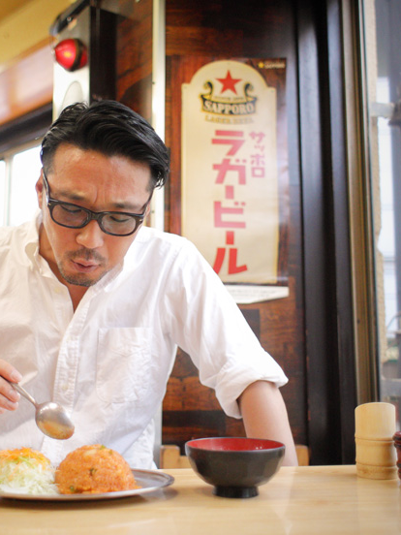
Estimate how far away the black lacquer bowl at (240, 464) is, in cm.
84.3
